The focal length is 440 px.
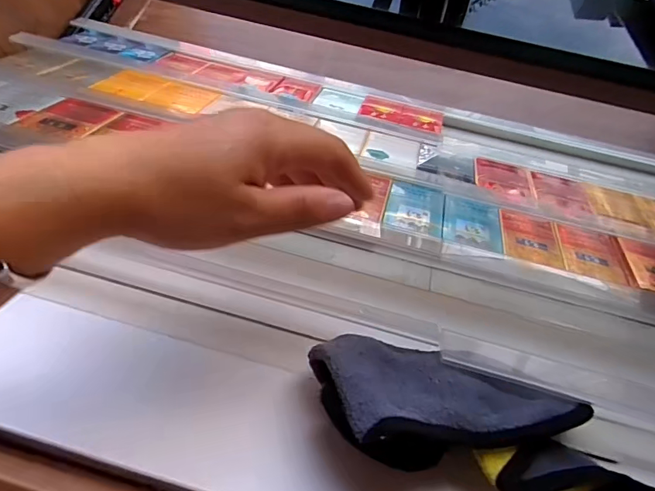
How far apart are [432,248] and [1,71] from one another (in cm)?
52.9

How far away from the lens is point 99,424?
9.79 inches

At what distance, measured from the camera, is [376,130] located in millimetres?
545

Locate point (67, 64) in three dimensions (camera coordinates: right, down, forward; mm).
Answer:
(-331, -233, 566)

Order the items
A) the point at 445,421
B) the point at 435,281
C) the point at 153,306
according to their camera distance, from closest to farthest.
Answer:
the point at 445,421 → the point at 153,306 → the point at 435,281

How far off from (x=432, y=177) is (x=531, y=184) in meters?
0.125

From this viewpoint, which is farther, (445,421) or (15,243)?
(445,421)

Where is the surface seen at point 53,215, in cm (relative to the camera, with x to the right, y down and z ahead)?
(-9.7, -1.2, 16.3)

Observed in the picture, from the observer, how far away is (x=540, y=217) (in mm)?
441

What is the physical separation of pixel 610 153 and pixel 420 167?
0.336m

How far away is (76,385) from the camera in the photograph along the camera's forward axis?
0.854 feet

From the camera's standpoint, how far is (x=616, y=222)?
45.0 centimetres

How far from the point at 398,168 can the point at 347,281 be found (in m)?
0.175

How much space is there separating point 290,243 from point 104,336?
0.155 meters

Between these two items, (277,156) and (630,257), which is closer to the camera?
(277,156)

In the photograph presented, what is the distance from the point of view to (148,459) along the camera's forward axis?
0.787ft

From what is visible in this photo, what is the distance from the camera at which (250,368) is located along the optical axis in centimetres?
28.6

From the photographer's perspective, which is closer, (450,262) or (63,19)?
(450,262)

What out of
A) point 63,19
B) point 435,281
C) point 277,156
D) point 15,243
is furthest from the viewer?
point 63,19

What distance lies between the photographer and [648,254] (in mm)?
400

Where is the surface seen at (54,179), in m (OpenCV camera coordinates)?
(-0.098, -0.024, 0.164)

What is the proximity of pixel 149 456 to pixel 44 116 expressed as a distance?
1.230 ft

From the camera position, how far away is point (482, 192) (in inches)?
18.41
